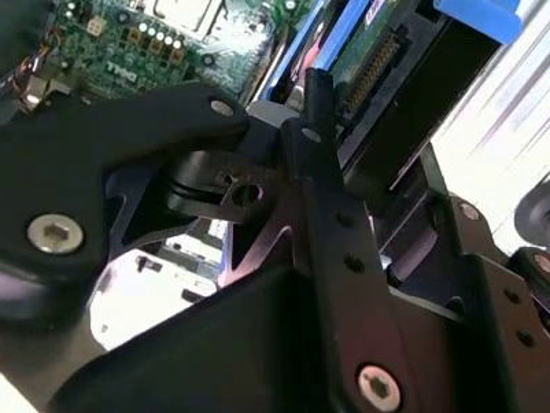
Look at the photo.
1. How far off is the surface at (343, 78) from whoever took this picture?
About 0.140 metres.
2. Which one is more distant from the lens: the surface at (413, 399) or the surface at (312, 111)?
The surface at (312, 111).
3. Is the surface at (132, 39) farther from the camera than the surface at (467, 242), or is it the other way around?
The surface at (132, 39).
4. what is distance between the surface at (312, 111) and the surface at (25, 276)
About 0.079 metres.
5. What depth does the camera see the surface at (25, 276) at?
About 0.066 metres.
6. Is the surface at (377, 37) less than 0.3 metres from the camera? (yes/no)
Yes.
